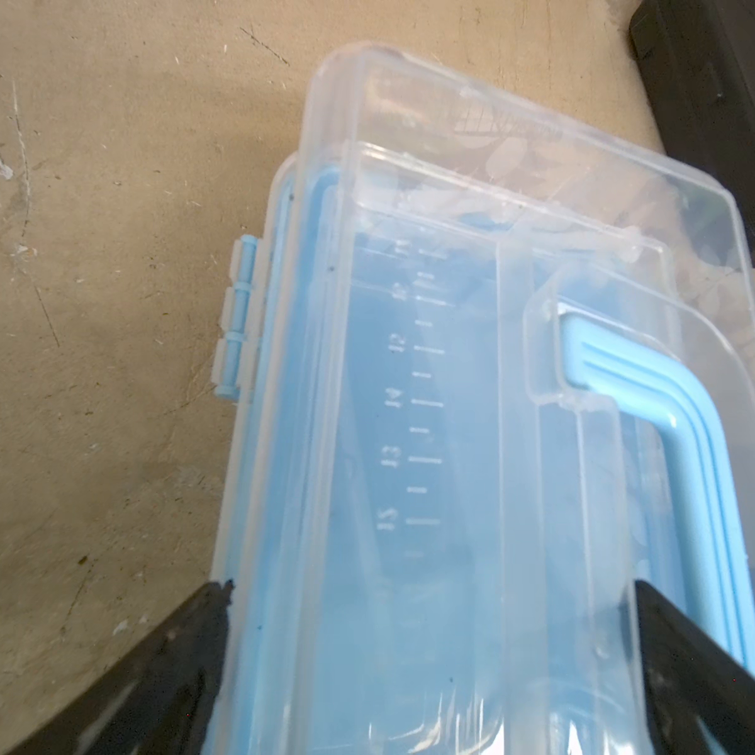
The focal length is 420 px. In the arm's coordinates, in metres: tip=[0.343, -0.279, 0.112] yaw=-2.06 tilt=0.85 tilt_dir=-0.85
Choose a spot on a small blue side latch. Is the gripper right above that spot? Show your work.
Small blue side latch: pixel (227, 357)
Going straight down, the gripper lands at: (344, 566)
Offset right in the image ≈ -0.052 m
Offset up in the image ≈ 0.062 m
Image right, in the arm's axes = (cos(yaw), sin(yaw)) = (cos(-2.06), sin(-2.06)) = (-0.470, -0.883)
Image up, in the arm's axes = (-sin(yaw), cos(yaw)) = (0.883, -0.470)
Move = offset right · image right + offset up · image up = -0.052 · (-0.470, -0.883) + 0.062 · (0.883, -0.470) = (0.079, 0.017) m
Goal = tip + move = (0.343, -0.279) + (0.079, 0.017) = (0.422, -0.262) m
Length of the move = √(0.079² + 0.017²) = 0.081 m
Lined up (within 0.02 m)? 0.081 ≥ 0.02, so no
